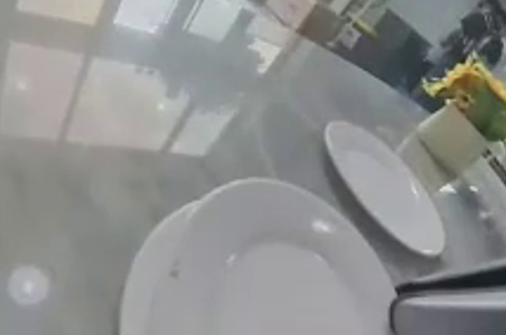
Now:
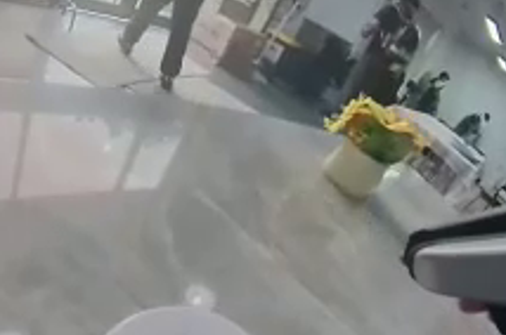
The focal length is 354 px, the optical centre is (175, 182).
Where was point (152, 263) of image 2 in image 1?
[240, 153]
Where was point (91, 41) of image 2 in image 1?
out of view
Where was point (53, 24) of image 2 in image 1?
out of view
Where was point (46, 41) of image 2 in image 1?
out of view
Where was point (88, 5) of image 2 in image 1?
out of view
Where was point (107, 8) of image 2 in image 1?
out of view
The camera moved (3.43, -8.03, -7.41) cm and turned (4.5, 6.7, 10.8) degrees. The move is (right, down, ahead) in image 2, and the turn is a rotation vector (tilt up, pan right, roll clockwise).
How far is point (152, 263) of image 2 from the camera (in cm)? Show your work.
Match in image 1: (240, 153)
Lens distortion: small
Corrected for the turn = (240, 153) rotated by (-4.5, -6.7, -10.8) degrees = (194, 173)
Disparity in y = 173 − 263 = -90 px
Pixels from centre = 173 − 182 = -9 px
Depth = (focal length × move down − pixels from centre × move ahead) / disparity = (354 × (-8.03) − (-9) × (-7.41)) / (-90) = (-2842.62 − 66.69) / (-90) = -2909.31 / (-90) = 32.3 cm
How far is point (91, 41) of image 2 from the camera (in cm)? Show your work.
Match in image 1: out of view, so can't triangulate
Depth ≈ 280.2 cm
